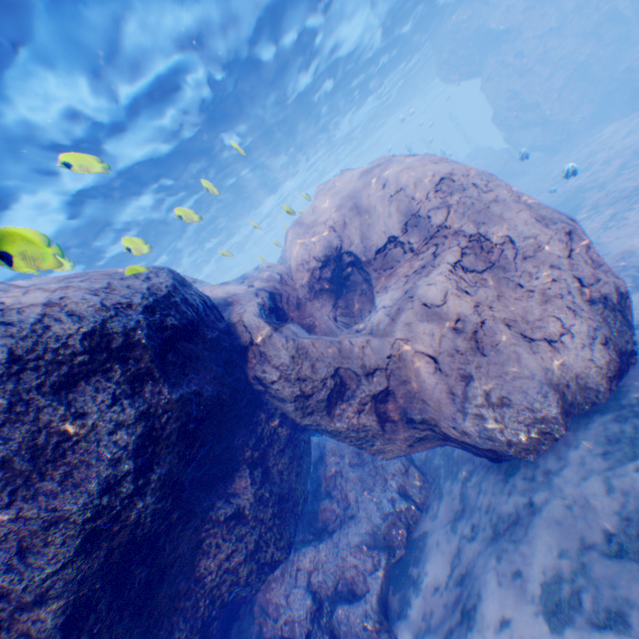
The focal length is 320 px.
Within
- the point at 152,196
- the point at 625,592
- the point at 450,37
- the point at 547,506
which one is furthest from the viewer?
the point at 450,37

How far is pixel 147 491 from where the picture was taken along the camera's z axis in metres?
3.44

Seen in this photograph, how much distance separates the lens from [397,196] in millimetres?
6352

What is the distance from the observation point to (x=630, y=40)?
780 inches

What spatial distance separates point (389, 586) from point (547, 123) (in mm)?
29782

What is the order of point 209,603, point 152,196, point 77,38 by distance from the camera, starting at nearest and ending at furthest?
point 209,603 < point 77,38 < point 152,196

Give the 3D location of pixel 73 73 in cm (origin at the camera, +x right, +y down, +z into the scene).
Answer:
(-604, -604, 784)

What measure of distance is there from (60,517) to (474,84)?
101 meters

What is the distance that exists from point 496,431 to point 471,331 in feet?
4.71

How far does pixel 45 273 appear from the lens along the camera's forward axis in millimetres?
14547

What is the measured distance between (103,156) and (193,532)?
478 inches

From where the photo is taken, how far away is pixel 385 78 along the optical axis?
82.6 feet

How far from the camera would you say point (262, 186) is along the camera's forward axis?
26.4 m

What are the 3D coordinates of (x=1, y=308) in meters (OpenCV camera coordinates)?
(-3.12, -0.11, 3.13)

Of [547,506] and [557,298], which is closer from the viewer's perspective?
[547,506]

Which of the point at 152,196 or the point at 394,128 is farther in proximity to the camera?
the point at 394,128

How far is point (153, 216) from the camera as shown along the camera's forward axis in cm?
1725

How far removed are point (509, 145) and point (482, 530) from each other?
2984 cm

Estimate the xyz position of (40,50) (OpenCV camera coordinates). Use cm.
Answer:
(-606, -584, 693)

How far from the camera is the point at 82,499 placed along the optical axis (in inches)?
119

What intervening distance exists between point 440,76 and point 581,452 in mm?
32282

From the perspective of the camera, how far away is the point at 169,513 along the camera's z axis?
377cm

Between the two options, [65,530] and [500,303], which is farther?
[500,303]
